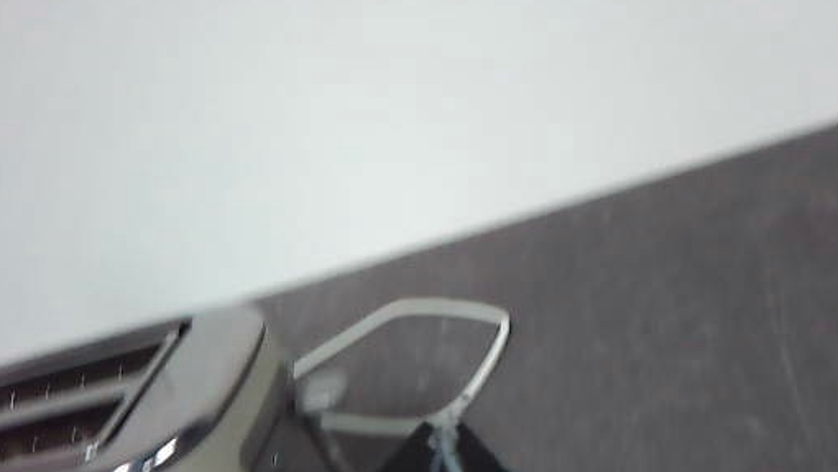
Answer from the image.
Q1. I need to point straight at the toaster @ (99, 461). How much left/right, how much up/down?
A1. 15.2 cm to the left, 11.1 cm down

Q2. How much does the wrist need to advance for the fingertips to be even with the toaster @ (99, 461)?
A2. 15.7 cm

